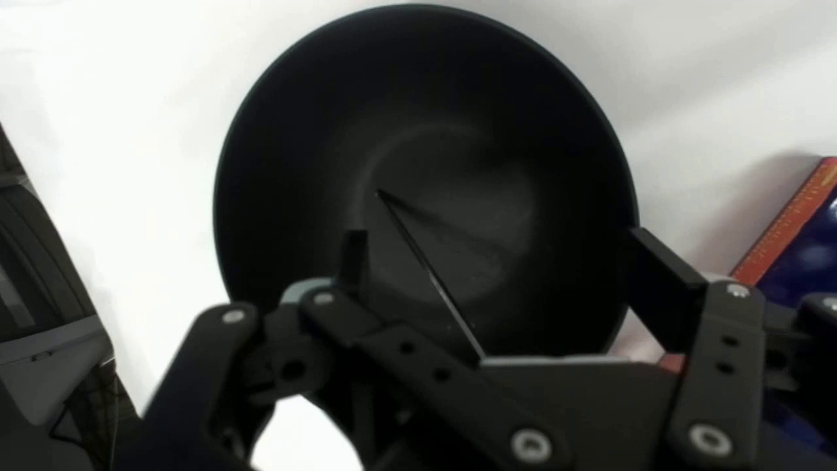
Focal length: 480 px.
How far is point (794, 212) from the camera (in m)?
0.181
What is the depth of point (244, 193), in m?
0.243
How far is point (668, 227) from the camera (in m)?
0.203
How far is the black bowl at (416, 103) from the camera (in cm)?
21.0
